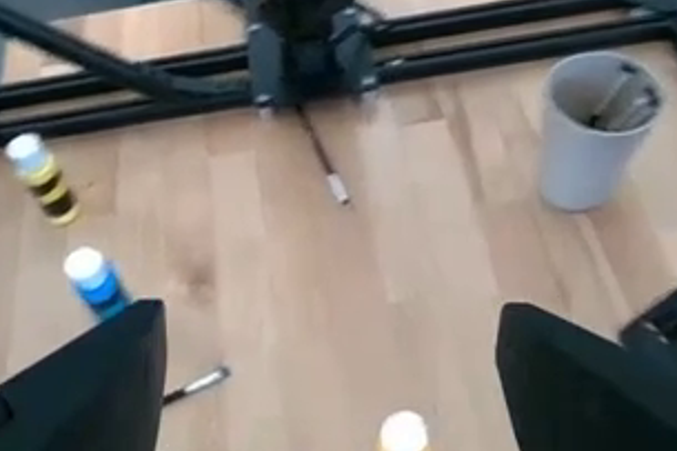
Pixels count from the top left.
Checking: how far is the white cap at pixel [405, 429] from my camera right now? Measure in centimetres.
44.4cm.

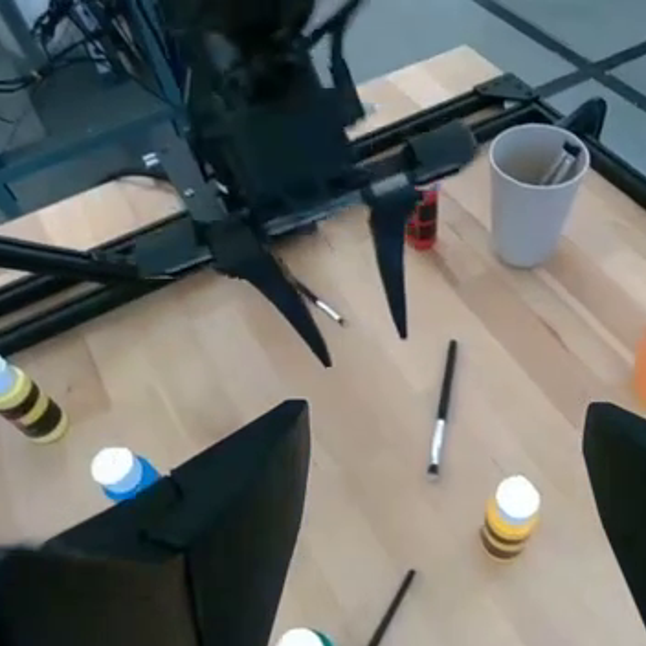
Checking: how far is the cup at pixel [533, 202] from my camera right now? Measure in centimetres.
51.9cm.

